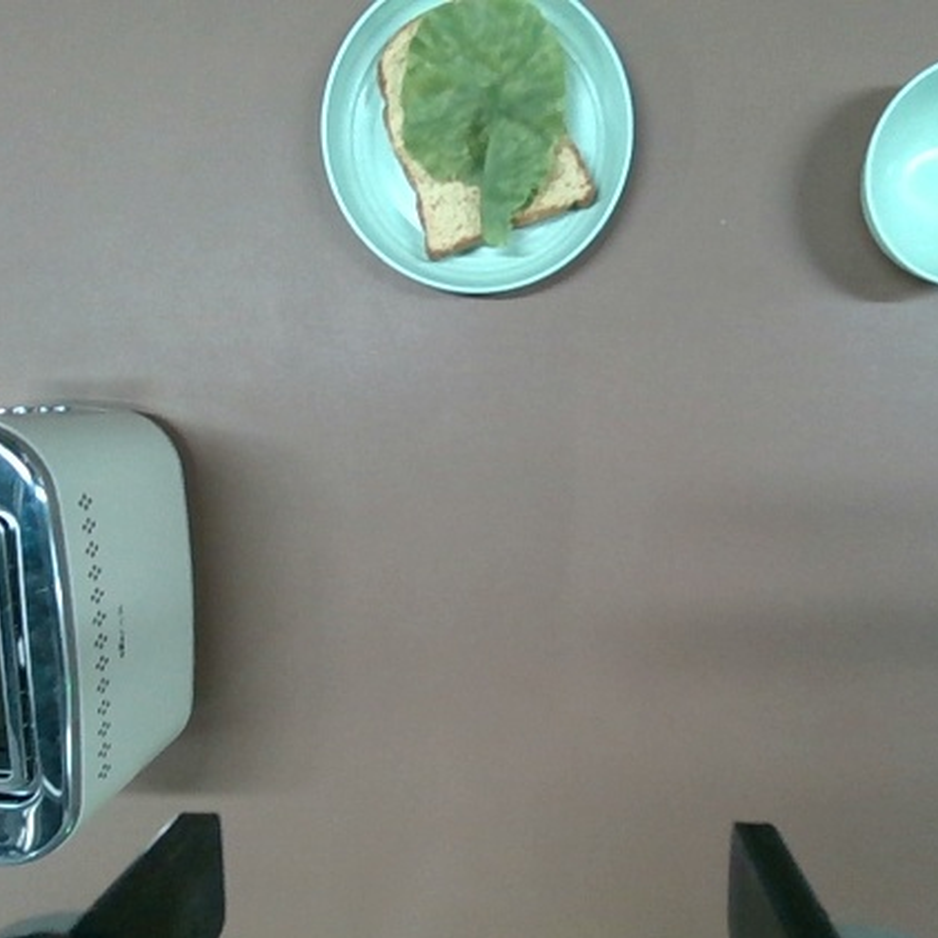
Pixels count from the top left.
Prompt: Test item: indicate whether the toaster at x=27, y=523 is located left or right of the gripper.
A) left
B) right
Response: A) left

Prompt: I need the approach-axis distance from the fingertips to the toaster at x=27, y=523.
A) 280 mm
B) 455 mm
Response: A) 280 mm

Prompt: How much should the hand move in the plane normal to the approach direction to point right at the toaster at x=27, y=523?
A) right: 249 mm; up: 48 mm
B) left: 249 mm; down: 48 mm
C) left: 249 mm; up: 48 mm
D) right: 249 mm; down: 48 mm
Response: C) left: 249 mm; up: 48 mm

